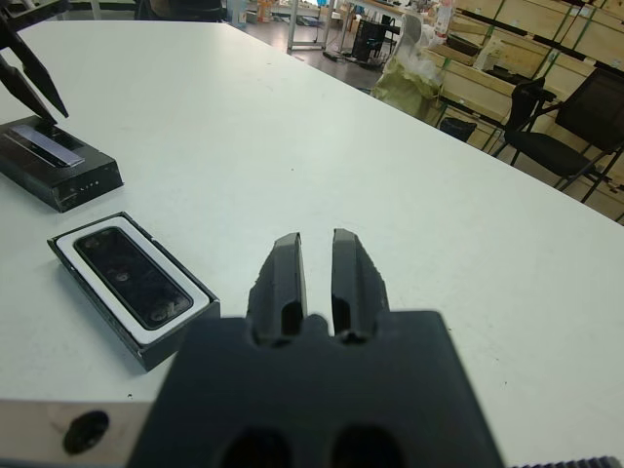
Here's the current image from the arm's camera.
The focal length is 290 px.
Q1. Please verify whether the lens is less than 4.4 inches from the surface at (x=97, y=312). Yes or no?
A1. no

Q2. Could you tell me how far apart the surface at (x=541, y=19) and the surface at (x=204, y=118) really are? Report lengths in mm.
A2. It's about 2713 millimeters.

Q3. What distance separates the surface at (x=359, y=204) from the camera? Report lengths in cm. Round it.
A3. It's about 32 centimeters away.

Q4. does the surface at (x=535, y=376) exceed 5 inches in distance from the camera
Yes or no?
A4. yes

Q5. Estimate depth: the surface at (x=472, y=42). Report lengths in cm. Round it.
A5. The depth is 233 centimeters.

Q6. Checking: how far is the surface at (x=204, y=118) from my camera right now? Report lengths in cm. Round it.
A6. 39 centimeters.

